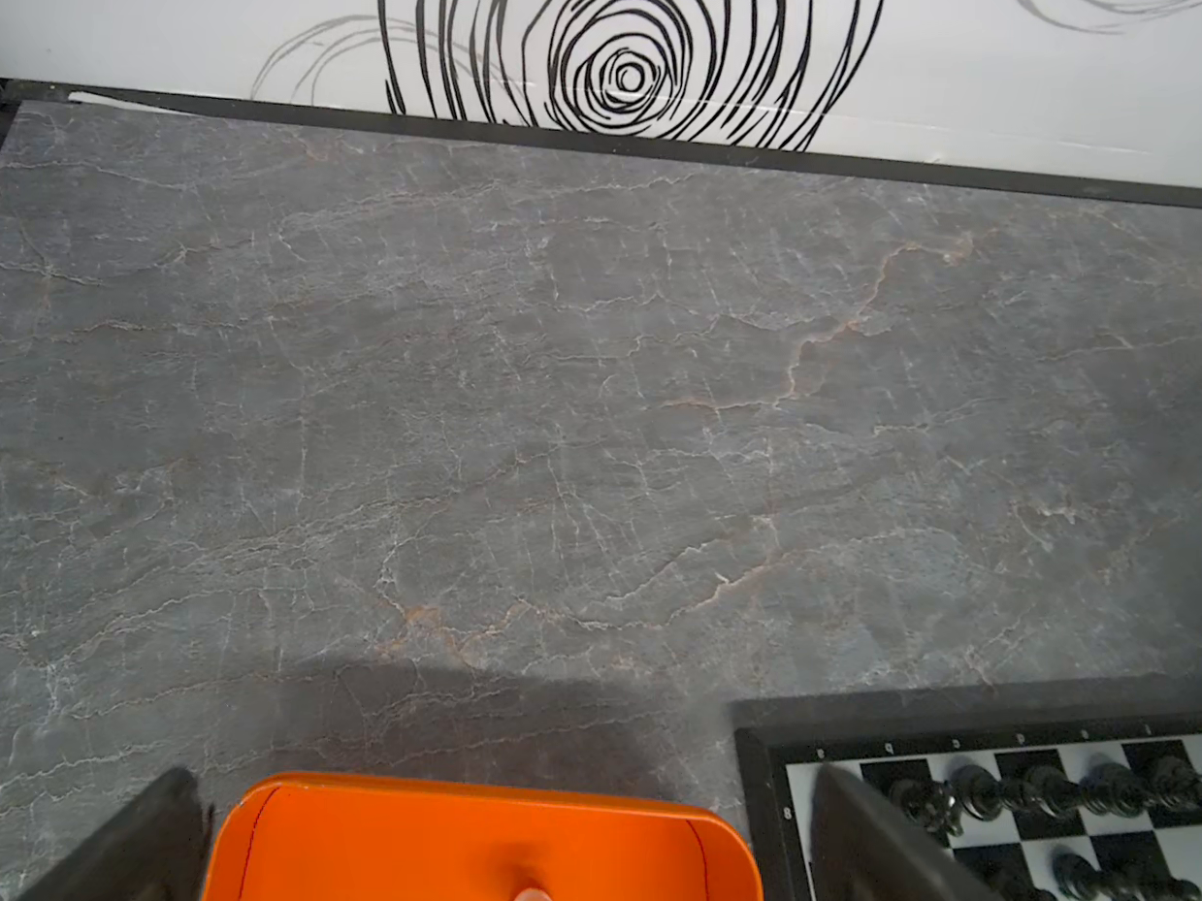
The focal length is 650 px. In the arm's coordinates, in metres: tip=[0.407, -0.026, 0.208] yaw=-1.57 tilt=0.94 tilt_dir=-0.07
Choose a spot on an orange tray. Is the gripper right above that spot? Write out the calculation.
Orange tray: at (732, 851)
Spot straight below the gripper: (455, 788)
Gap right in the image ≈ 0.099 m
Gap up in the image ≈ -0.020 m
Image right, in the arm's axes = (cos(yaw), sin(yaw)) = (cos(-1.57), sin(-1.57)) = (0.001, -1.000)
Image up, in the arm's axes = (-sin(yaw), cos(yaw)) = (1.000, 0.001)
Move = gap right × image right + gap up × image up = 0.099 × (0.001, -1.000) + (-0.020) × (1.000, 0.001) = (-0.020, -0.099) m
New position = tip + move = (0.407, -0.026) + (-0.020, -0.099) = (0.387, -0.125) m
Length of the move = √((-0.020)² + (-0.099)²) = 0.101 m
Lined up (within 0.02 m)? 0.101 ≥ 0.02, so no
